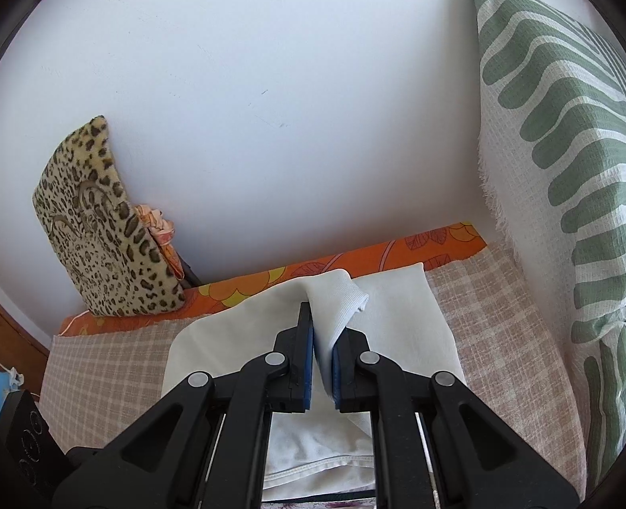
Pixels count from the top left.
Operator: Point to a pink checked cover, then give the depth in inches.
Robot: (502, 339), 7.8 inches
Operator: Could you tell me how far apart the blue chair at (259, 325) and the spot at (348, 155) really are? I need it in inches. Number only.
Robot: Blue chair not found
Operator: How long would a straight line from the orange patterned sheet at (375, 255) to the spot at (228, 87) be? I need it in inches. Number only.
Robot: 12.2
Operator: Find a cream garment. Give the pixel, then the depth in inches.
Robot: (339, 299), 4.2 inches
